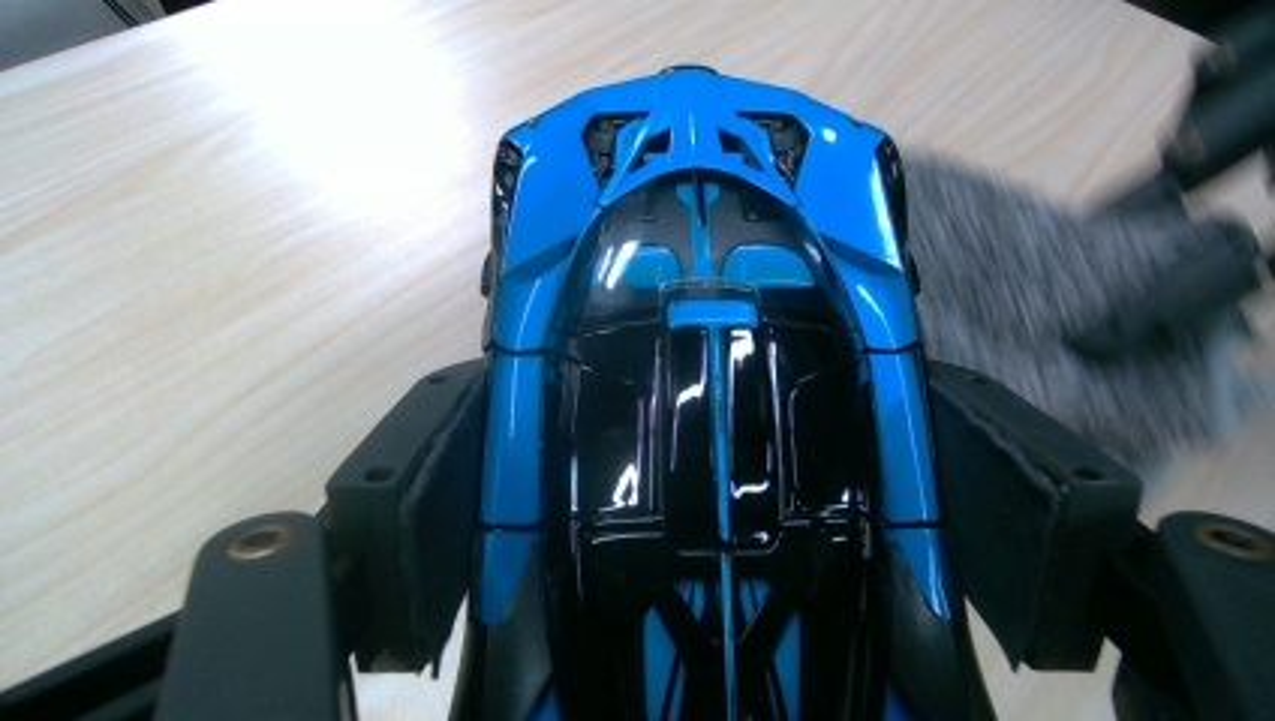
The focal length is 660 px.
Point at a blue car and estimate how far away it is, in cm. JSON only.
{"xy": [711, 581], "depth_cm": 7.0}
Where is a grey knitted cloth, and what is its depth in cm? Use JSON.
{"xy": [1029, 265], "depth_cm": 14.9}
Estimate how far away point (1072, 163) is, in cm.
30.5
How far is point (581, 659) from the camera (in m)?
0.070
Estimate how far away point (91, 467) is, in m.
0.201
